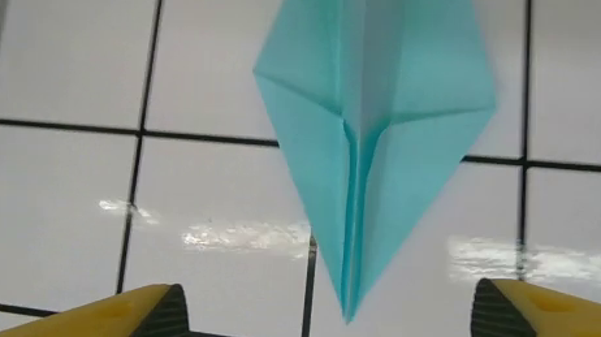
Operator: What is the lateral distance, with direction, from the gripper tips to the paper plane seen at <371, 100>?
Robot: 2.3 cm right
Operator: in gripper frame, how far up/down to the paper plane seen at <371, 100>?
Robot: 3.3 cm down
